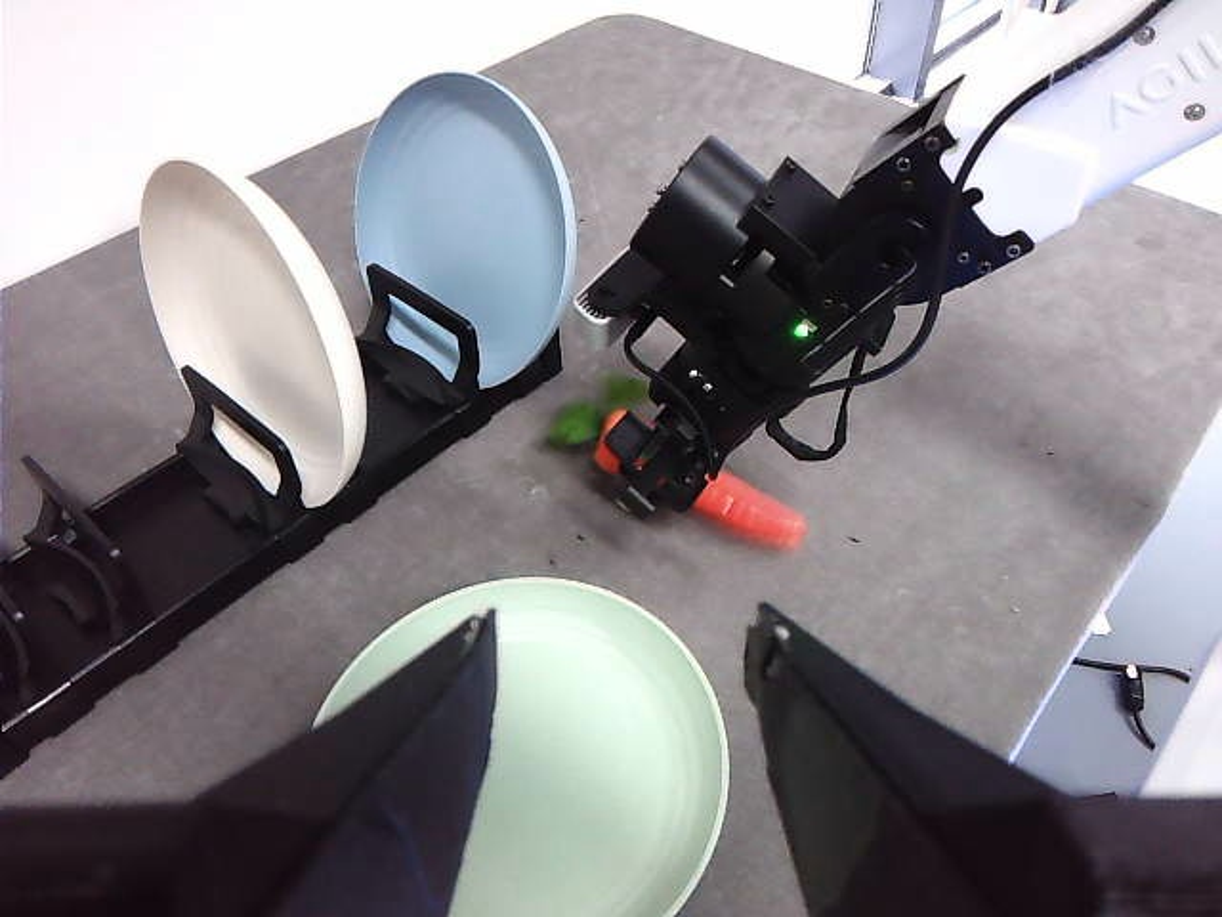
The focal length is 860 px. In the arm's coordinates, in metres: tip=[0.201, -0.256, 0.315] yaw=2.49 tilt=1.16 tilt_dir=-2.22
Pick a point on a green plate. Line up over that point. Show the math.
Green plate: pixel (571, 746)
Where the gripper would land: below the image
Gap right in the image: about -0.031 m
Gap up in the image: about 0.133 m
Image right, in the arm's axes = (cos(yaw), sin(yaw)) = (cos(2.49), sin(2.49)) = (-0.795, 0.606)
Image up, in the arm's axes = (-sin(yaw), cos(yaw)) = (-0.606, -0.795)
Move = gap right * image right + gap up * image up = -0.031 * (-0.795, 0.606) + 0.133 * (-0.606, -0.795) = (-0.056, -0.125) m
Goal = tip + move = (0.201, -0.256) + (-0.056, -0.125) = (0.145, -0.381) m
Length of the move = sqrt((-0.056)^2 + (-0.125)^2) = 0.137 m
Lined up to begin with (within 0.02 m)? 0.137 >= 0.02, so no
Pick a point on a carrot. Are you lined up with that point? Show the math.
Carrot: pixel (741, 512)
Where the gripper would land: below the image
Gap right in the image: about 0.065 m
Gap up in the image: about 0.272 m
Image right, in the arm's axes = (cos(yaw), sin(yaw)) = (cos(2.49), sin(2.49)) = (-0.795, 0.606)
Image up, in the arm's axes = (-sin(yaw), cos(yaw)) = (-0.606, -0.795)
Move = gap right * image right + gap up * image up = 0.065 * (-0.795, 0.606) + 0.272 * (-0.606, -0.795) = (-0.217, -0.177) m
Goal = tip + move = (0.201, -0.256) + (-0.217, -0.177) = (-0.016, -0.433) m
Length of the move = sqrt((-0.217)^2 + (-0.177)^2) = 0.280 m
Lined up (within 0.02 m)? 0.280 >= 0.02, so no
